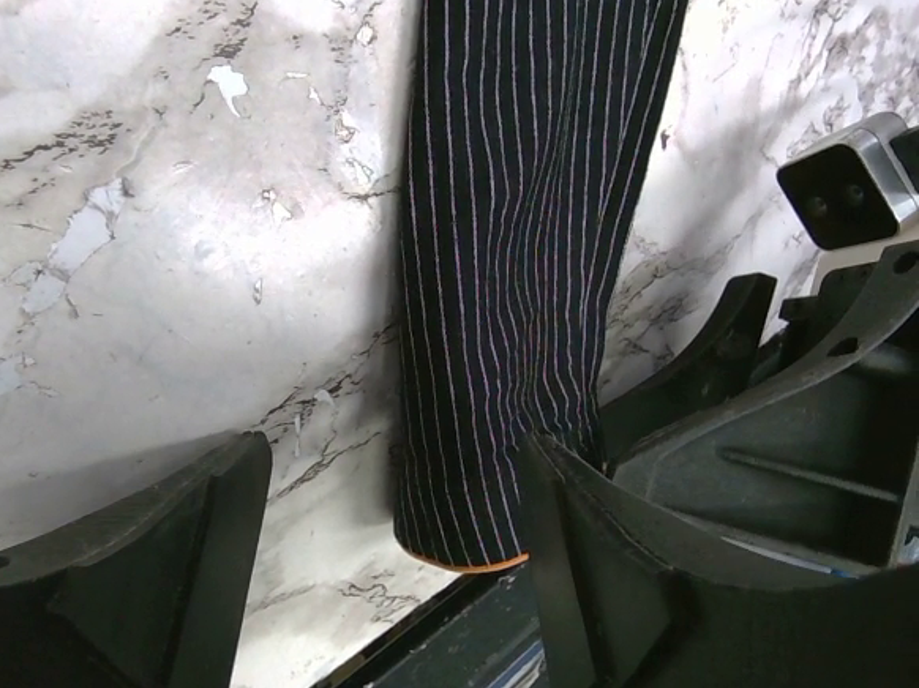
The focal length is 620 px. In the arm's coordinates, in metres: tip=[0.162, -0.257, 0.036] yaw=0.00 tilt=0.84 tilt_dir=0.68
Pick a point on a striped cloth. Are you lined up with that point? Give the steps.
Striped cloth: pixel (542, 79)
Going straight down, the gripper lands at: (331, 413)
Offset right in the image: about 0.065 m
Offset up in the image: about 0.083 m
Image right, in the arm's axes = (cos(yaw), sin(yaw)) = (cos(0.00), sin(0.00)) = (1.000, 0.000)
Image up, in the arm's axes = (-sin(yaw), cos(yaw)) = (0.000, 1.000)
Move = offset right * image right + offset up * image up = 0.065 * (1.000, 0.000) + 0.083 * (0.000, 1.000) = (0.065, 0.083) m
Goal = tip + move = (0.162, -0.257) + (0.065, 0.083) = (0.227, -0.174) m
Length of the move = sqrt(0.065^2 + 0.083^2) = 0.105 m
Lined up (within 0.02 m)? 0.105 >= 0.02, so no
